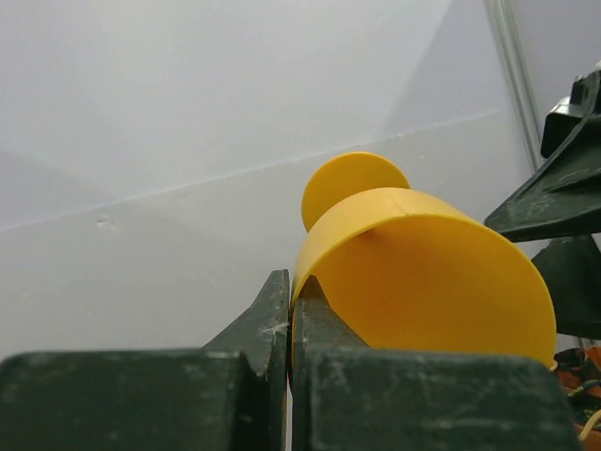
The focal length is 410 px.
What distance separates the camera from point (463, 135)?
0.829 meters

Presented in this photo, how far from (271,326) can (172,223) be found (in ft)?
1.913

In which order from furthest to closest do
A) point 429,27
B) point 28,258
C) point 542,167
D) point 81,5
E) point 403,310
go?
point 429,27
point 81,5
point 28,258
point 542,167
point 403,310

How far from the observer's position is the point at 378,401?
1.27 inches

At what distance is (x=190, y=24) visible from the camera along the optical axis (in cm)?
67.2

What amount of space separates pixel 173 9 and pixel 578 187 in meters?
0.667

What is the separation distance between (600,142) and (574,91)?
106 mm

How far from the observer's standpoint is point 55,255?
586 millimetres

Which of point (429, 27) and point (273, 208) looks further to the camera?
point (429, 27)

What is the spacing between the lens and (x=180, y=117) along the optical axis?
658 millimetres

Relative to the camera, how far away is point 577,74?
770 mm

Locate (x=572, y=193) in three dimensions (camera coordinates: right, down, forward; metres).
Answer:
(0.124, -0.014, 0.187)

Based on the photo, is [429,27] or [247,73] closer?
[247,73]

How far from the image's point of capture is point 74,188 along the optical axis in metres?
0.601

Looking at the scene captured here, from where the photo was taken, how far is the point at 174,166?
650 millimetres

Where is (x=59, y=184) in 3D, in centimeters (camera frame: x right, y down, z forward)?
(-35.2, -6.0, 59.5)

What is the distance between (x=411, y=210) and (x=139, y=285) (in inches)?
22.87

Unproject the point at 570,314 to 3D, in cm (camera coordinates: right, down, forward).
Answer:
(15.0, 5.0, 22.7)

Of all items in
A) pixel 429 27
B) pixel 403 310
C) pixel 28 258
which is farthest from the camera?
pixel 429 27

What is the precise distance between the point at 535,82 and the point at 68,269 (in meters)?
0.930

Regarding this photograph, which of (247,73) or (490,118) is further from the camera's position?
(490,118)

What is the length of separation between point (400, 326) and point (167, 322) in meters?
0.534

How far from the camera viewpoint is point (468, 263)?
148mm
